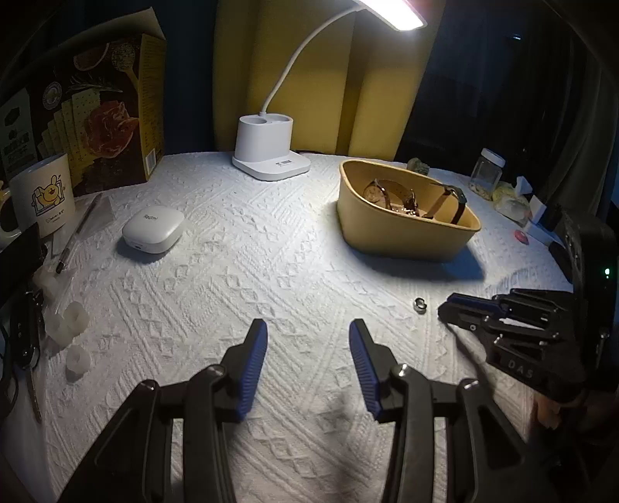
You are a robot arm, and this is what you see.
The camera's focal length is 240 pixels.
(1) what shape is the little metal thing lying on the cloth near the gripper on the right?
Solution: a small ring shape
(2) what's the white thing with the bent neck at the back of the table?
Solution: it's a desk lamp that's switched on.
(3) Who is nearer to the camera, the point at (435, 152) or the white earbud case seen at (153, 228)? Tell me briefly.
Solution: It looks like the white earbud case seen at (153, 228) is nearer.
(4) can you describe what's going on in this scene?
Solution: a table with a white textured cloth is lit by a lamp in front of yellow and dark curtains. there's a yellow bin with watches in it, a small white case, a mug and a printed box on the table. black gripper fingers reach in from the bottom, and another black gripper comes in from the right.
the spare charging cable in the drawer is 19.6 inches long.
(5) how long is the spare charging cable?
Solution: 19.6 inches
